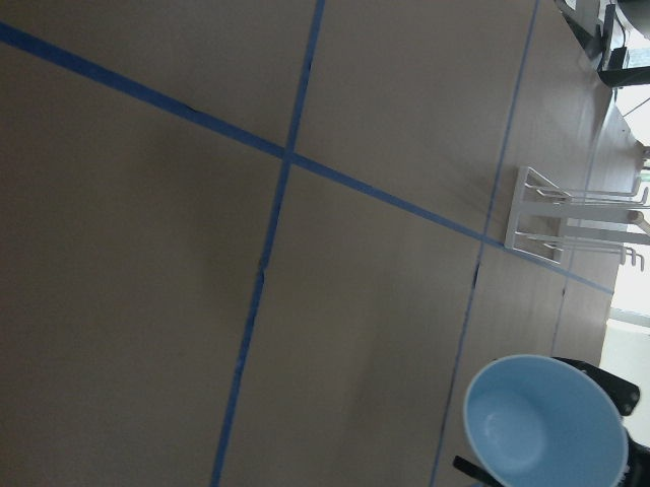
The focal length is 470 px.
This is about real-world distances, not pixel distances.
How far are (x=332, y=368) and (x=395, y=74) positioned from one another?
311 millimetres

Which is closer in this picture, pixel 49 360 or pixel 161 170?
pixel 49 360

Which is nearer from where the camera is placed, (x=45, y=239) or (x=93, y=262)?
(x=45, y=239)

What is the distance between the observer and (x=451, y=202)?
0.593 m

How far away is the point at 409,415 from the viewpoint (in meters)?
0.589

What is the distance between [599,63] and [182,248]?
1.036 meters

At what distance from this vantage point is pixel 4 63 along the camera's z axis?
263 millimetres

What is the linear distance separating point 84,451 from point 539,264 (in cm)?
72.5

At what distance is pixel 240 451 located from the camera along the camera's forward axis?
1.353 feet

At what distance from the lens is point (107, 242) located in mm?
314

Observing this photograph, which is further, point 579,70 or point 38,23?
point 579,70

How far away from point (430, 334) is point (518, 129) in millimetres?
334

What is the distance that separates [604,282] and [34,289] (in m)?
1.132

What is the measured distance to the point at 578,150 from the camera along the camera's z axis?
0.863 m

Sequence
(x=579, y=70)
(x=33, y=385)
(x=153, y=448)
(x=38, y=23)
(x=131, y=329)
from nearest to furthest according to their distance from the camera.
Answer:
(x=38, y=23) → (x=33, y=385) → (x=131, y=329) → (x=153, y=448) → (x=579, y=70)

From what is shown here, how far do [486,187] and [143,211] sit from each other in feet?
1.570

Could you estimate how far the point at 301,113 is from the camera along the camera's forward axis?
1.353ft

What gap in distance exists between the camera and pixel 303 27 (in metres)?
0.401

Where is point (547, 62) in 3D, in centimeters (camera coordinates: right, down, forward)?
(34.5, -28.6, 73.2)

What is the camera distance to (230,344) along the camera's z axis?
392 millimetres

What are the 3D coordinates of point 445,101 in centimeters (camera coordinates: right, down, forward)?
(14.1, -17.0, 55.7)

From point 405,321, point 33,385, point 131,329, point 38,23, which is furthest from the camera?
point 405,321

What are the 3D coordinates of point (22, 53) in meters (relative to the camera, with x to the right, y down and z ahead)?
(-0.173, -0.111, 0.268)
